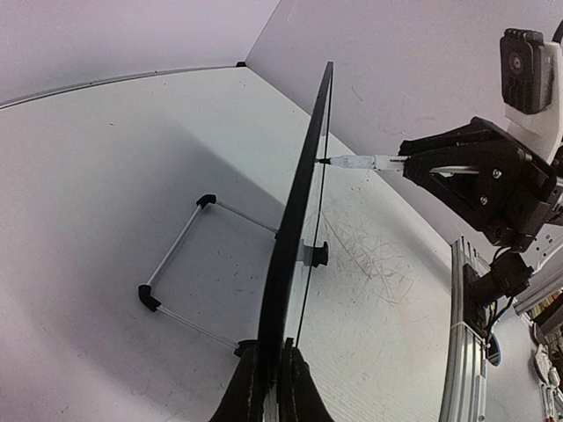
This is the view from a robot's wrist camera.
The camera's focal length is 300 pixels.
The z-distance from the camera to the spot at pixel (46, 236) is 227 mm.
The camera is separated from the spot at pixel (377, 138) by 693 mm.
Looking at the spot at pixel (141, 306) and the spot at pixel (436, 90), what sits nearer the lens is the spot at pixel (141, 306).
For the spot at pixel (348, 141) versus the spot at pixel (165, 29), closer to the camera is the spot at pixel (165, 29).
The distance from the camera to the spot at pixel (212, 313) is 272 mm.
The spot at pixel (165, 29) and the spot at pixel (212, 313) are 503 mm apart.
